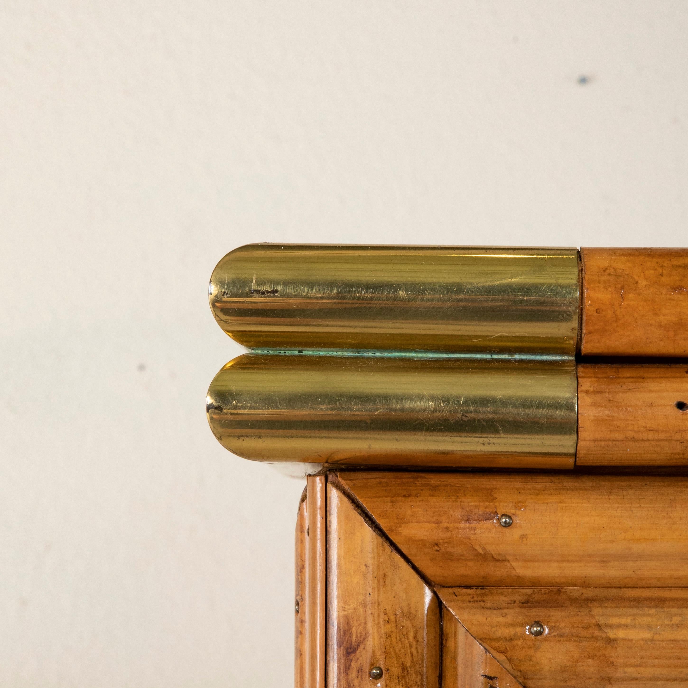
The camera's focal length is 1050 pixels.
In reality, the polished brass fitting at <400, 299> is 3 centimetres wide.
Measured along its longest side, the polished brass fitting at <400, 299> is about 9 centimetres.
